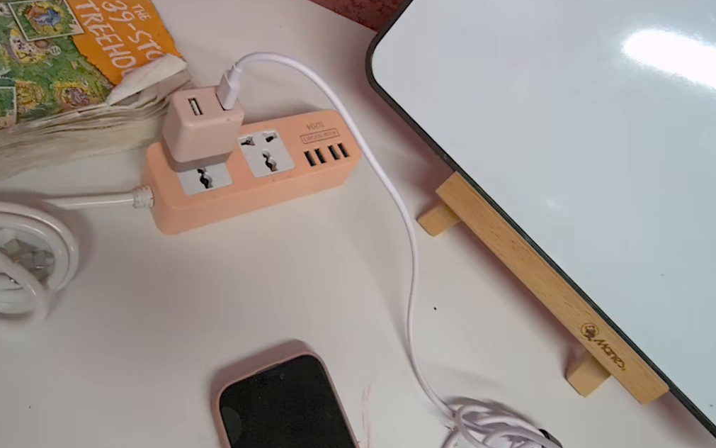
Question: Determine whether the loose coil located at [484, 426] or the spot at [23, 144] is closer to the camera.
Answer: The spot at [23, 144].

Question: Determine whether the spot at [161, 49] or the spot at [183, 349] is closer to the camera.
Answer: The spot at [183, 349].

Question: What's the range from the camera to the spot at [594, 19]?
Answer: 33.4 cm.

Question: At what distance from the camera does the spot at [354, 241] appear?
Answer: 37.1 cm.

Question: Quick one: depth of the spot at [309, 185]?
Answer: 35.4 cm.

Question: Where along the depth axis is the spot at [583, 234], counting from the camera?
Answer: 36.8 cm.

